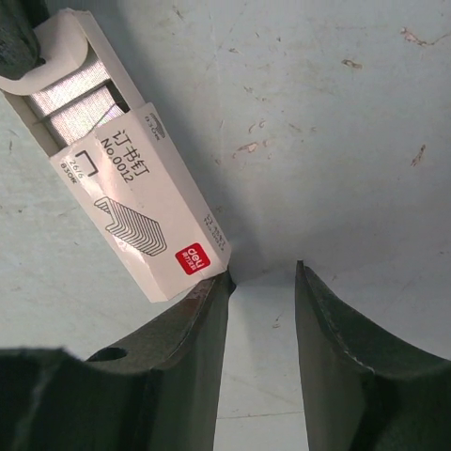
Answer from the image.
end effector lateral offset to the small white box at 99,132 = Left by 0.04 m.
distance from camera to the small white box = 0.11 m.
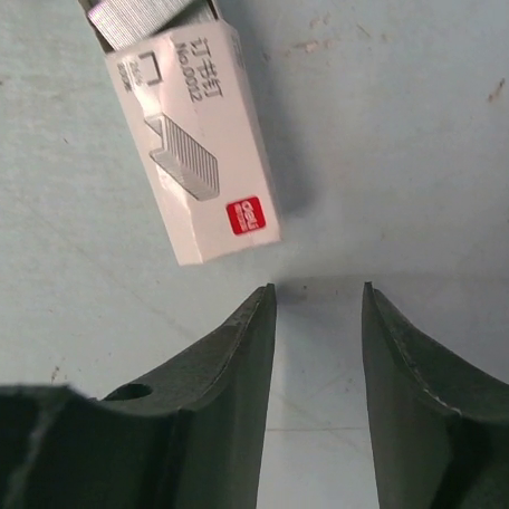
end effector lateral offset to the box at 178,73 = Left by 0.03 m.
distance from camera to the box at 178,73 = 0.11 m.
